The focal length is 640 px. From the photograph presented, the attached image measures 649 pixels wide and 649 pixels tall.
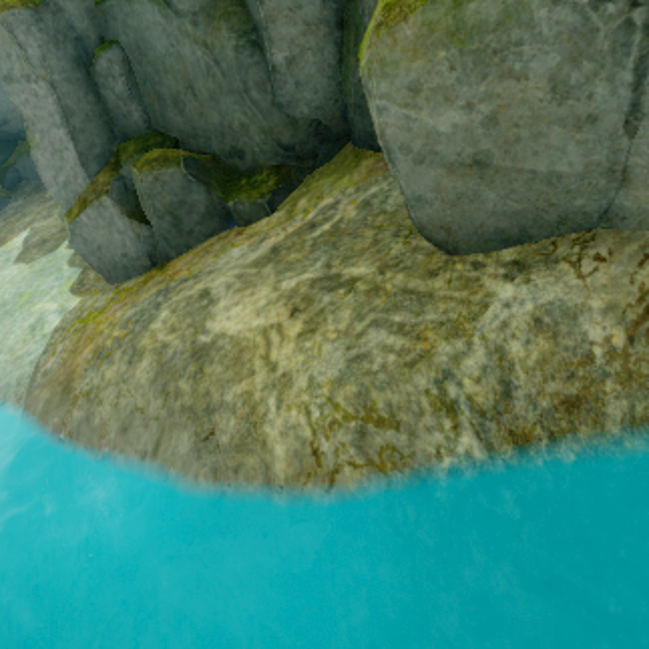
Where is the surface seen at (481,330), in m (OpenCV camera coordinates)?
(1.57, 0.09, 6.46)

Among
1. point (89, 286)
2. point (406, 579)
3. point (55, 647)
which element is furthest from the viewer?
point (89, 286)

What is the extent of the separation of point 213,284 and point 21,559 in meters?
5.08

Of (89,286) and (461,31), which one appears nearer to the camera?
(461,31)

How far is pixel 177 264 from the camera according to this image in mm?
11540

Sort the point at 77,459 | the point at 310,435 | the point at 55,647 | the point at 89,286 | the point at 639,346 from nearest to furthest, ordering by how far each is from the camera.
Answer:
the point at 639,346 < the point at 310,435 < the point at 55,647 < the point at 77,459 < the point at 89,286

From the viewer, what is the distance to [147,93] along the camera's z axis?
11719 millimetres

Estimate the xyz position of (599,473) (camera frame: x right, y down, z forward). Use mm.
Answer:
(2551, 1401, 5827)

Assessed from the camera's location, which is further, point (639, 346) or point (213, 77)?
point (213, 77)

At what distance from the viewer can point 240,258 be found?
32.6 ft

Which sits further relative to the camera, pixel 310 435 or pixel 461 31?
pixel 310 435

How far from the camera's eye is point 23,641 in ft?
28.5

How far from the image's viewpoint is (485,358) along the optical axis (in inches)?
250

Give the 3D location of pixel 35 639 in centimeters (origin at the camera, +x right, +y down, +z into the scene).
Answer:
(-405, 444, 856)

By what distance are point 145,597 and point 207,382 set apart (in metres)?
2.83

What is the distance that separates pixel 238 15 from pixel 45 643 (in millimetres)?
9537

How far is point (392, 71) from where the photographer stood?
627 cm

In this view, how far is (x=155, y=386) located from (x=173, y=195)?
4041mm

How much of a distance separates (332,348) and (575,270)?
2.64 m

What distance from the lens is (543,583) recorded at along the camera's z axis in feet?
19.5

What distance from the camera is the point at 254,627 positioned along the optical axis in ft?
22.7

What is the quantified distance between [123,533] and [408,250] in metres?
5.16

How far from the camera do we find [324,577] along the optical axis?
6597mm
